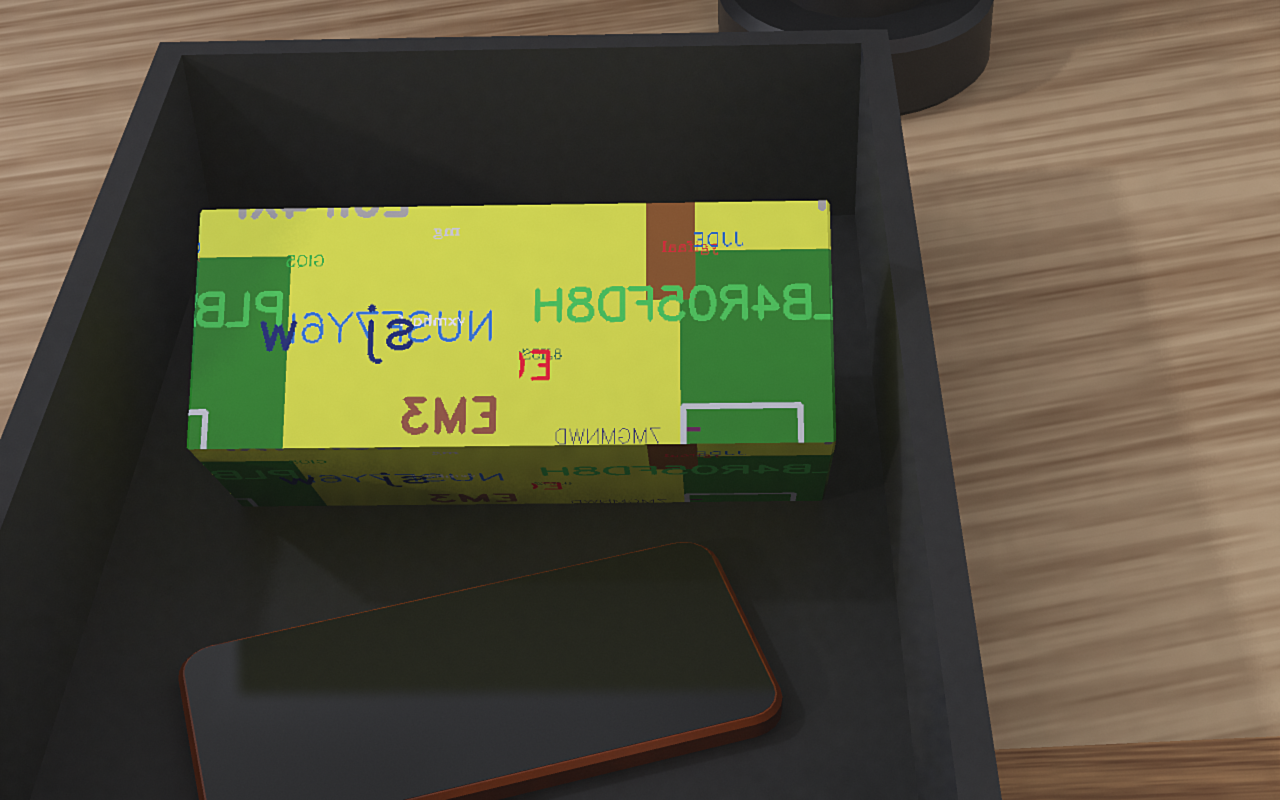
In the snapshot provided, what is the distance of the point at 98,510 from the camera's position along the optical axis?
645 millimetres

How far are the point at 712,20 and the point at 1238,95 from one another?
223mm

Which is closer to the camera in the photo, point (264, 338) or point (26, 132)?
point (264, 338)

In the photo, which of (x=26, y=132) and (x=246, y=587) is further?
(x=26, y=132)

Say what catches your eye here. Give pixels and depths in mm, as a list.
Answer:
- phone (485, 687): 594 mm

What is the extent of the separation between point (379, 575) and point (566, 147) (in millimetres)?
202

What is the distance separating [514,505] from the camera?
667mm

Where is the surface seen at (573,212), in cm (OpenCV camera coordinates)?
(-1.9, -5.5, 61.8)

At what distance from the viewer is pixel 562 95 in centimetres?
76.1

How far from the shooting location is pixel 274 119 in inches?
30.29

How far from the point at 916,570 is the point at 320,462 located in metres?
0.176

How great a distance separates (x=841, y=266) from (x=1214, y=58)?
0.729 feet

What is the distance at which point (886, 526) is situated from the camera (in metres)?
0.654

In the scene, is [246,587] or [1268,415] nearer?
[246,587]

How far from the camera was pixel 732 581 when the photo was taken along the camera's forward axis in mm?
637

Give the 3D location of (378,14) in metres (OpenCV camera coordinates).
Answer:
(-0.115, -0.169, 0.932)

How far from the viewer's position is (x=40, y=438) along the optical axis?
0.590 meters

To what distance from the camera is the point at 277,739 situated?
58.1cm
